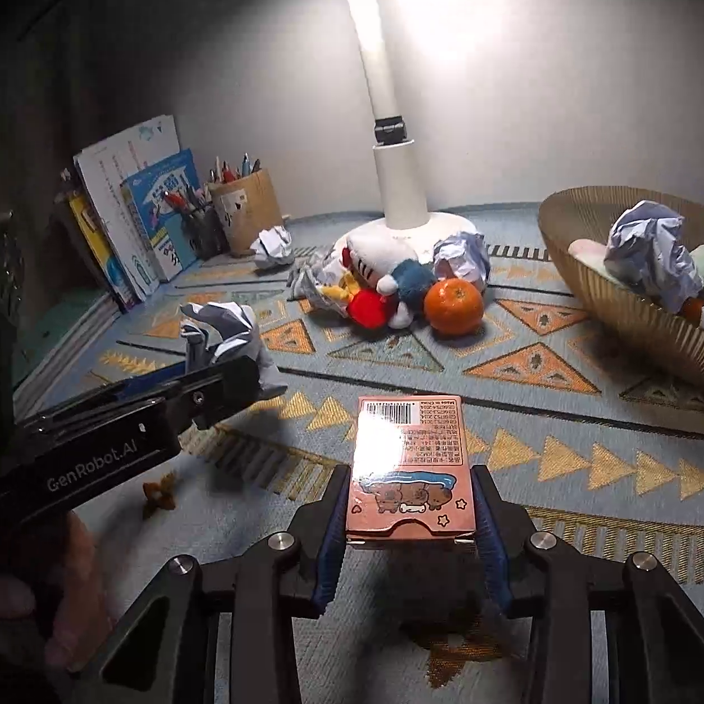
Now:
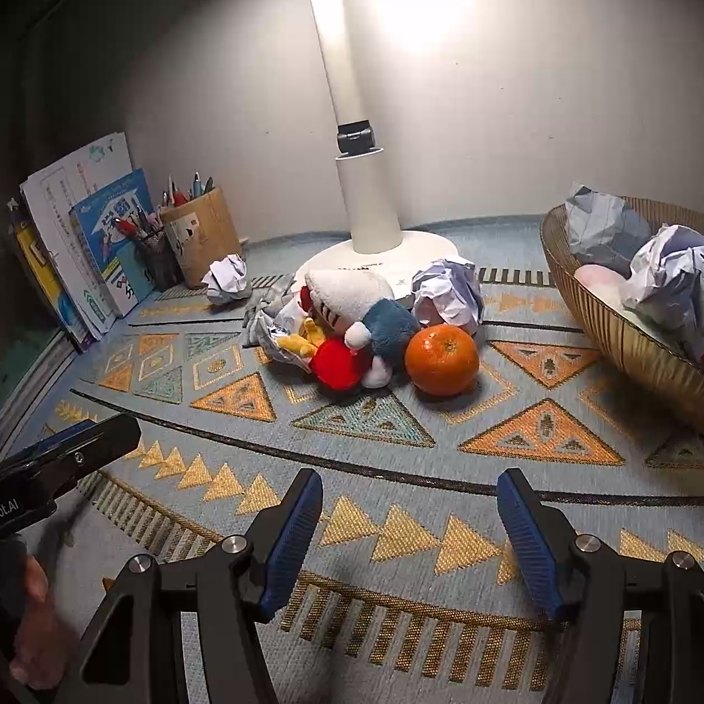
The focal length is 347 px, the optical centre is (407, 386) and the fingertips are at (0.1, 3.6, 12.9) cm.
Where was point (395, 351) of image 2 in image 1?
[416, 299]
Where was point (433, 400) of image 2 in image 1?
[445, 338]
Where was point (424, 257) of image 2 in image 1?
[446, 232]
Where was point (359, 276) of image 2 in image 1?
[390, 241]
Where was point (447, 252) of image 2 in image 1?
[466, 228]
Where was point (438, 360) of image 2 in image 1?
[449, 303]
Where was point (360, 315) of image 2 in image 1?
[390, 269]
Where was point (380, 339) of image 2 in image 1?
[404, 288]
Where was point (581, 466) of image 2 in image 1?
[562, 392]
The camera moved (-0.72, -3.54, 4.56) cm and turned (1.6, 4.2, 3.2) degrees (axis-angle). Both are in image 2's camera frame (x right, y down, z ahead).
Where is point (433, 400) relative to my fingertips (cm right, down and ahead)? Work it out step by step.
Match in image 1: (445, 338)
Lens distortion: small
With the camera's turn undone = (445, 338) rotated by (-1.6, -4.2, -3.2) degrees = (417, 347)
Disparity in y = 347 - 400 = -53 px
Pixels from centre = 347 - 386 = -39 px
Depth = (focal length · move down - pixels from centre · move ahead) / disparity = (347 · (-3.54) - (-39) · 4.56) / (-53) = (-1228.38 - (-177.84)) / (-53) = -1050.54 / (-53) = 19.8 cm
Right of the camera = (x - centre x) · depth / focal length = (433 - 407) · 19.8 / 347 = 1.5 cm
Down from the camera = (y - centre y) · depth / focal length = (400 - 386) · 19.8 / 347 = 0.8 cm
From the fingertips = (right, down, depth) - fingertips = (1.5, 0.8, 19.8) - (0.1, 3.6, 12.9) = (1.4, -2.8, 6.9) cm
Between the fingers? no
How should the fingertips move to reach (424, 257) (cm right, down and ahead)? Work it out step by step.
Match in image 1: (446, 232)
Lens distortion: too large to triangulate
Depth ≈ 29.5 cm
Right of the camera ≈ 1.6 cm
Down from the camera ≈ -11.5 cm
From the fingertips = (right, down, depth) - fingertips = (1.6, -11.5, 29.5) - (0.1, 3.6, 12.9) = (1.5, -15.1, 16.6) cm
Between the fingers? no
